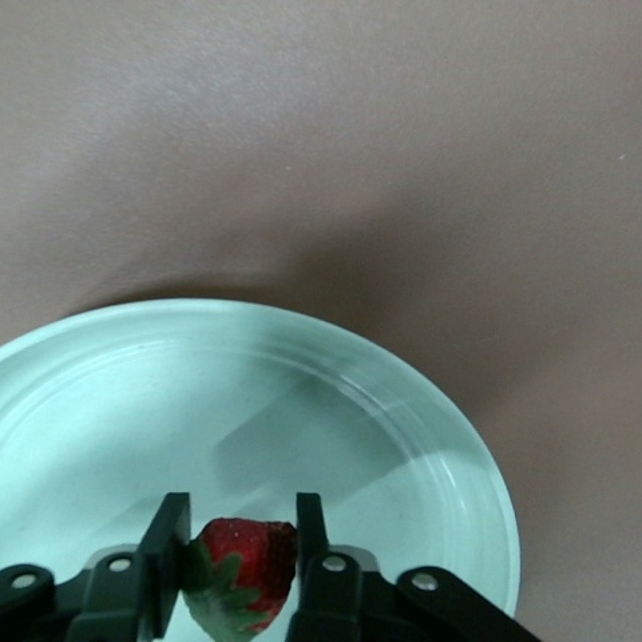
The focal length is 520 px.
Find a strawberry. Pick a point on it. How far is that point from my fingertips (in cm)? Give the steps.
Where the fingertips would meet: at (240, 522), depth ≈ 16.4 cm
Strawberry: at (240, 561), depth ≈ 13.2 cm
Forward = object depth - fingertip depth = 13.2 - 16.4 = -3.2 cm
Right of the fingertips ≈ 0.2 cm
Down from the fingertips ≈ -0.2 cm
Straight-line distance = √(forward² + right² + down²) = √((-3.2)² + 0.2² + (-0.2)²) = 3.2 cm
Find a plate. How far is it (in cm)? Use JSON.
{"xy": [44, 458], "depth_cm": 15.8}
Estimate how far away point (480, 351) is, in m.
0.167
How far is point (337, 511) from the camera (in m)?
0.171
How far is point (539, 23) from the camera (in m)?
0.141
